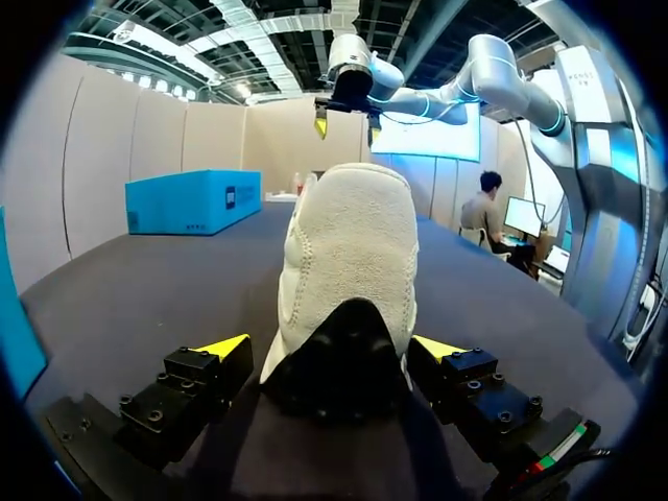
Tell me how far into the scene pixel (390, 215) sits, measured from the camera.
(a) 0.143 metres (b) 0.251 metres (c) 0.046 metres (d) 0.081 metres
(d) 0.081 metres

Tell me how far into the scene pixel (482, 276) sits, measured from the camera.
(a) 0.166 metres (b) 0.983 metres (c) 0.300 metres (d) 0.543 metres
(c) 0.300 metres

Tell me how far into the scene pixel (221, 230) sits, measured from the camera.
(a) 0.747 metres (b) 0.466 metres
(b) 0.466 metres

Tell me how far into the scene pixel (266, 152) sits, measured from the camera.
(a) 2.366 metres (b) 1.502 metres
(a) 2.366 metres

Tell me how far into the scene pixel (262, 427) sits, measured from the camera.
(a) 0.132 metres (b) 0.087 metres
(b) 0.087 metres

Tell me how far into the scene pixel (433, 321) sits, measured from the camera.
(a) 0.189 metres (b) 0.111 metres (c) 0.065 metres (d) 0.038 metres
(a) 0.189 metres

